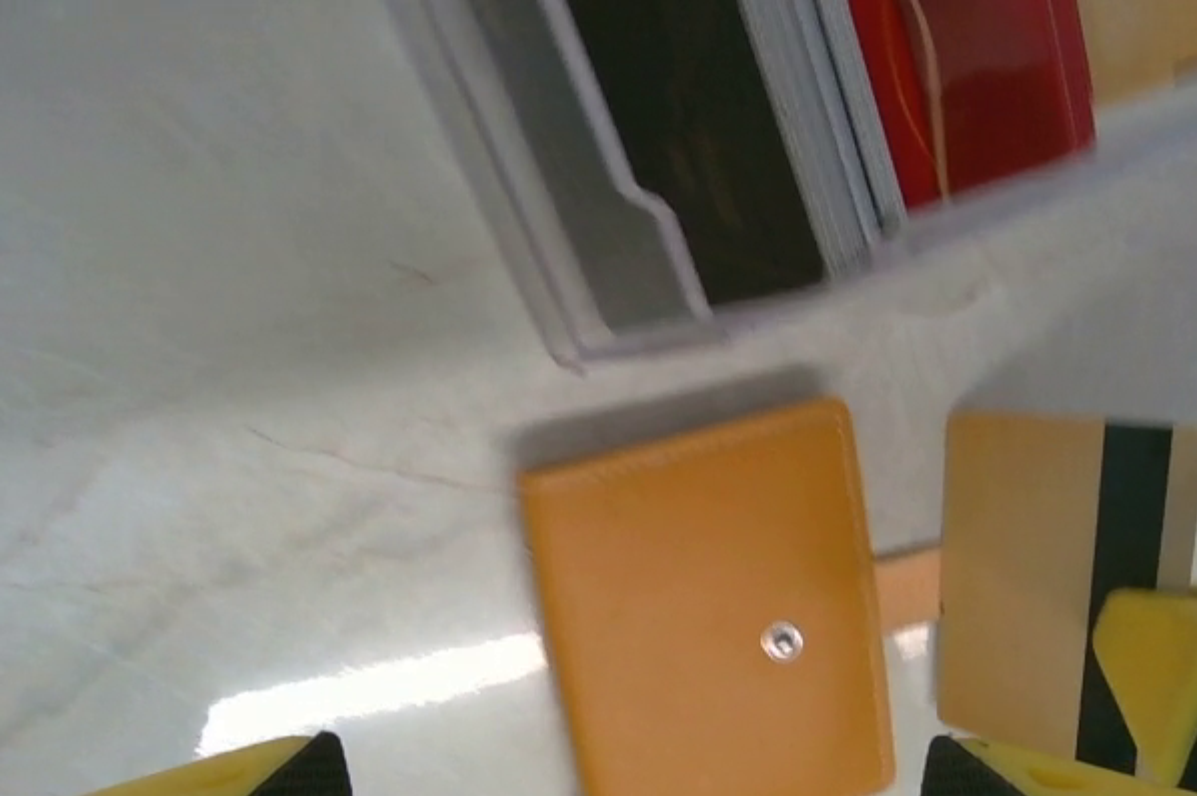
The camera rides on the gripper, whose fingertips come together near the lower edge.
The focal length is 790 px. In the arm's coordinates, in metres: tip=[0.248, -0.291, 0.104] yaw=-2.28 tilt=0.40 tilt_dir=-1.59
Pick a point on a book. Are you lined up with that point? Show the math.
Book: pixel (801, 121)
Going straight down, the gripper lands at: (510, 567)
Error right in the image ≈ 0.033 m
Error up in the image ≈ 0.080 m
Image right, in the arm's axes = (cos(yaw), sin(yaw)) = (cos(-2.28), sin(-2.28)) = (-0.651, -0.759)
Image up, in the arm's axes = (-sin(yaw), cos(yaw)) = (0.759, -0.651)
Move = error right × image right + error up × image up = 0.033 × (-0.651, -0.759) + 0.080 × (0.759, -0.651) = (0.039, -0.077) m
Goal = tip + move = (0.248, -0.291) + (0.039, -0.077) = (0.287, -0.368) m
Distance to move = √(0.039² + (-0.077)²) = 0.086 m
Lined up (within 0.02 m)? 0.086 ≥ 0.02, so no
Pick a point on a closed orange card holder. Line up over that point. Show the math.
Closed orange card holder: pixel (701, 641)
Going straight down, the gripper lands at: (510, 567)
Error right in the image ≈ 0.040 m
Error up in the image ≈ -0.018 m
Image right, in the arm's axes = (cos(yaw), sin(yaw)) = (cos(-2.28), sin(-2.28)) = (-0.651, -0.759)
Image up, in the arm's axes = (-sin(yaw), cos(yaw)) = (0.759, -0.651)
Move = error right × image right + error up × image up = 0.040 × (-0.651, -0.759) + (-0.018) × (0.759, -0.651) = (-0.040, -0.019) m
Goal = tip + move = (0.248, -0.291) + (-0.040, -0.019) = (0.208, -0.310) m
Distance to move = √((-0.040)² + (-0.019)²) = 0.044 m
Already lined up (within 0.02 m)? 0.044 ≥ 0.02, so no
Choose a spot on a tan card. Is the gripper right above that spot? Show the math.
Tan card: pixel (1051, 581)
Going straight down, the gripper lands at: (510, 567)
Error right in the image ≈ 0.123 m
Error up in the image ≈ -0.008 m
Image right, in the arm's axes = (cos(yaw), sin(yaw)) = (cos(-2.28), sin(-2.28)) = (-0.651, -0.759)
Image up, in the arm's axes = (-sin(yaw), cos(yaw)) = (0.759, -0.651)
Move = error right × image right + error up × image up = 0.123 × (-0.651, -0.759) + (-0.008) × (0.759, -0.651) = (-0.086, -0.088) m
Goal = tip + move = (0.248, -0.291) + (-0.086, -0.088) = (0.162, -0.379) m
Distance to move = √((-0.086)² + (-0.088)²) = 0.123 m
Lined up (within 0.02 m)? 0.123 ≥ 0.02, so no
